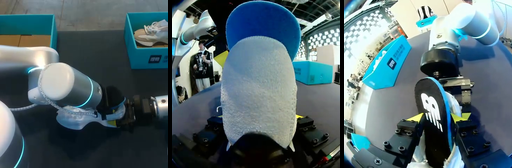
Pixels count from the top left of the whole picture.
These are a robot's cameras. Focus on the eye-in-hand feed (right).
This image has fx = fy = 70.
What's the depth to the insole at (432, 119)? -> around 104 mm
The surface at (449, 137) vs the surface at (413, 33): is the first one nearer the camera? (Y/N) -> Y
What depth does the camera see the surface at (480, 32) at? -> around 129 mm
What is the distance between the camera and the surface at (444, 76)? -> around 152 mm
Please report the distance between the lens and the surface at (407, 130). -> around 71 mm
need distance the surface at (478, 88) to the insole at (432, 119) -> around 173 mm
At what distance from the camera does the surface at (478, 88) appear? -> around 186 mm
Please report the distance between the lens and the surface at (442, 111). -> around 90 mm
